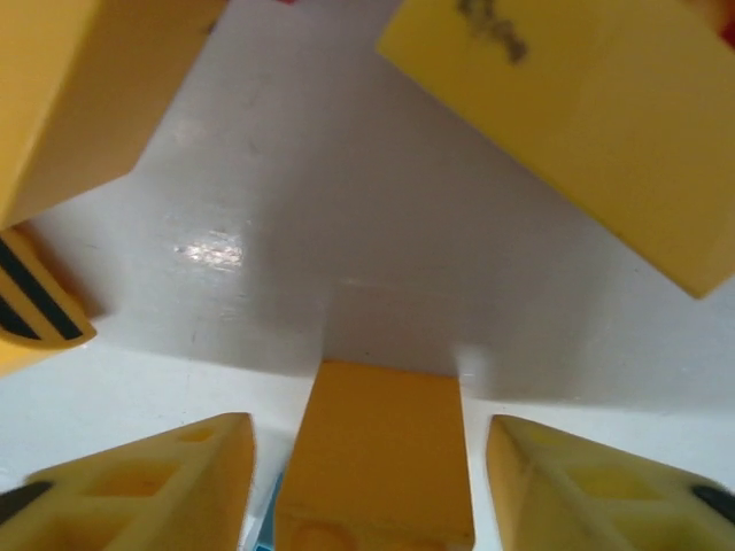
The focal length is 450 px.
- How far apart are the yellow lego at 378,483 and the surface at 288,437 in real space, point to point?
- 4.8 cm
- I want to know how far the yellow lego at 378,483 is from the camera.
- 7.5 cm
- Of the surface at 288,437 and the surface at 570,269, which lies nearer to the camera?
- the surface at 570,269
